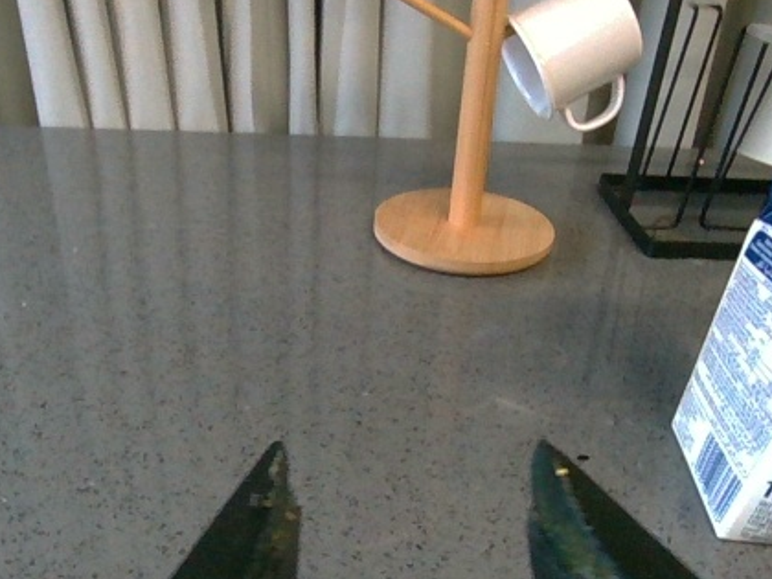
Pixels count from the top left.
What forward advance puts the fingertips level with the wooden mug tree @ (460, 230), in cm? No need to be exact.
39 cm
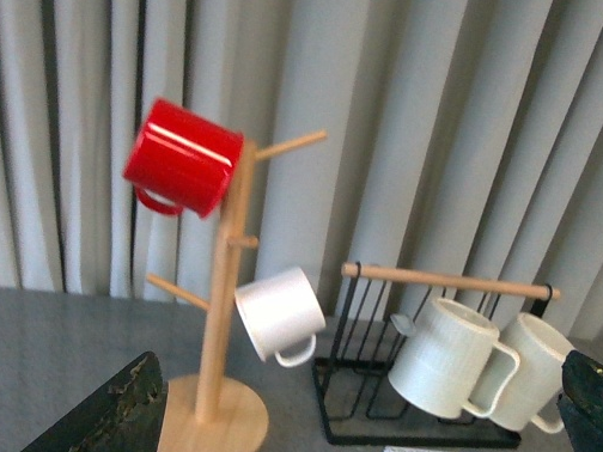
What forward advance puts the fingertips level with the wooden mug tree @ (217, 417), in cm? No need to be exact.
26 cm
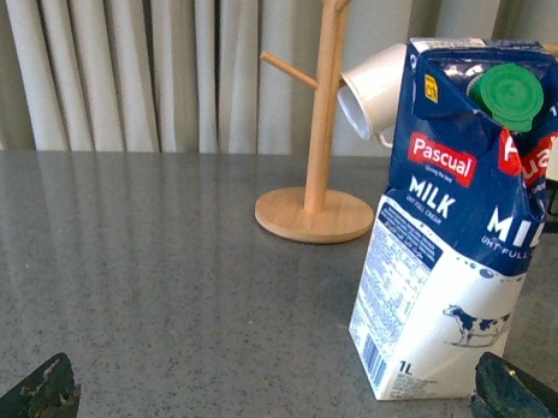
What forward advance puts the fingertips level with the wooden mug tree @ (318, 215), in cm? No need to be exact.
39 cm
